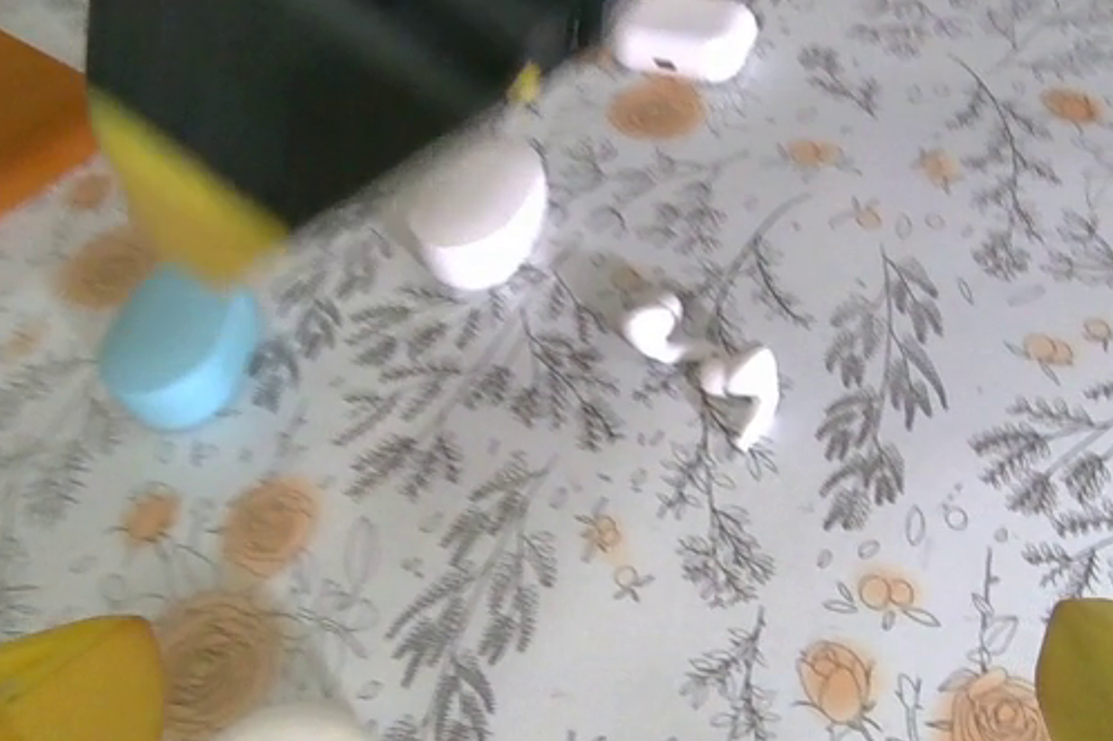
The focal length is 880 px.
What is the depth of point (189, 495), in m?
0.26
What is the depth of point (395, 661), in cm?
22.4
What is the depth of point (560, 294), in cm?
30.1
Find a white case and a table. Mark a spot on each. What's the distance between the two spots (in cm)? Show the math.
White case: at (475, 216), depth ≈ 29.3 cm
Table: at (1024, 245), depth ≈ 29.5 cm
Offset in the image plane ≈ 18.6 cm
Depth offset = 29.5 − 29.3 = 0.2 cm
Distance = √(offset in the image plane² + depth offset²) = √(18.6² + 0.2²) = 18.6 cm
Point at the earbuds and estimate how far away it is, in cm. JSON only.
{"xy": [652, 330], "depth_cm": 27.4}
